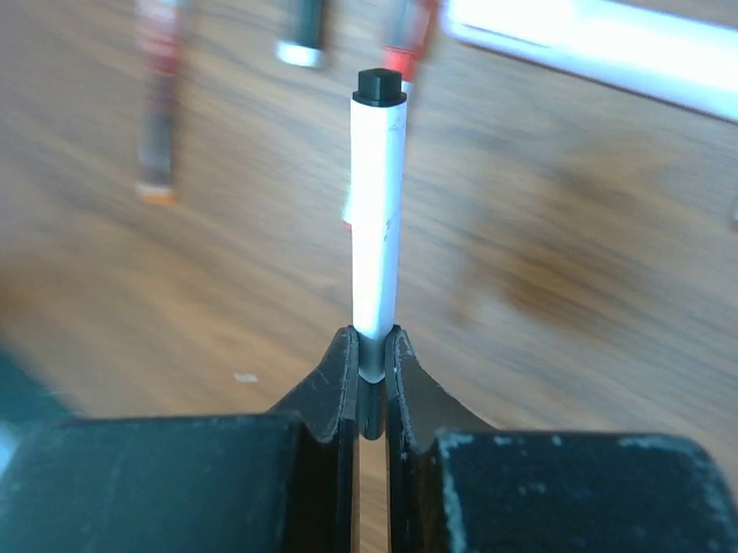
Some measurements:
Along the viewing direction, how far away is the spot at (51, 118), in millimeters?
319
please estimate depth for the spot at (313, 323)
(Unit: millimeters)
257
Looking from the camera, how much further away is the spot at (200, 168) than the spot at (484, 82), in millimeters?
83
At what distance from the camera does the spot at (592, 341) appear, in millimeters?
191
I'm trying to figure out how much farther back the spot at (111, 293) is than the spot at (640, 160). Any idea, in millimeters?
172
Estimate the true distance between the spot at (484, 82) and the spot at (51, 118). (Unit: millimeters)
309
